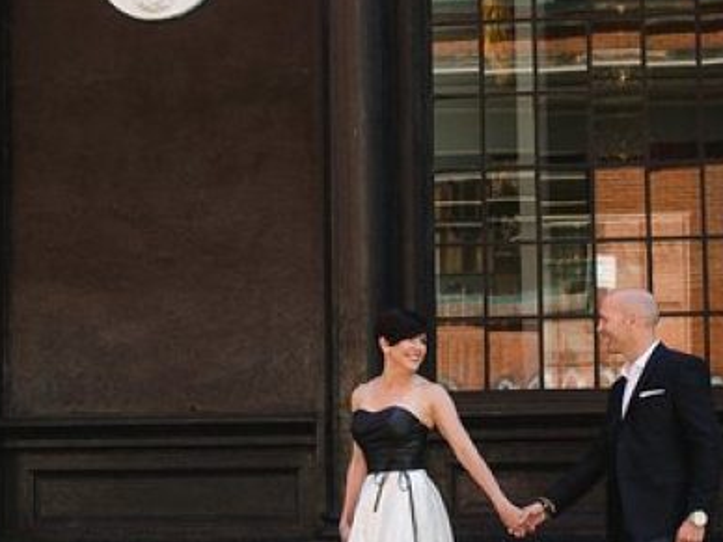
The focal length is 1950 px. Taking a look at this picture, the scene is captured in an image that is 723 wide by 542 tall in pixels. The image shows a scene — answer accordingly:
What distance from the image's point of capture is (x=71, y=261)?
1312 centimetres

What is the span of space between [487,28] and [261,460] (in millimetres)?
3200

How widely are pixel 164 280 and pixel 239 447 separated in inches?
48.3

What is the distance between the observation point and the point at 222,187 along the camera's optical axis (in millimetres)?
12963

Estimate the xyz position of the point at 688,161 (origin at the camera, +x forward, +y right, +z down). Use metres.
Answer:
(12.59, 2.09, -0.70)

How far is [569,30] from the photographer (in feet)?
42.0

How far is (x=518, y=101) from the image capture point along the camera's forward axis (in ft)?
42.1

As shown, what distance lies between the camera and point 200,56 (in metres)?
13.1

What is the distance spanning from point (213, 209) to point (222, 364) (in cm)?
103

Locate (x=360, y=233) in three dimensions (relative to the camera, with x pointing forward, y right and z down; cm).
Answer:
(1231, -1, -23)

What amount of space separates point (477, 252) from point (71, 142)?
9.39 feet

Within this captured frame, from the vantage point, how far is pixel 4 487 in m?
13.1

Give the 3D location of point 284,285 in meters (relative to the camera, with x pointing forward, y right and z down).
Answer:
(12.82, -0.51, 0.10)

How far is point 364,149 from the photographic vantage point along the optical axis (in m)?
12.3

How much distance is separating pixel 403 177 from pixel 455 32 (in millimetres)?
1056

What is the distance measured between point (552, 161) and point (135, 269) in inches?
113

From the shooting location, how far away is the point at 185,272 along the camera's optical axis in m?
13.0

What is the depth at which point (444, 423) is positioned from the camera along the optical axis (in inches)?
329
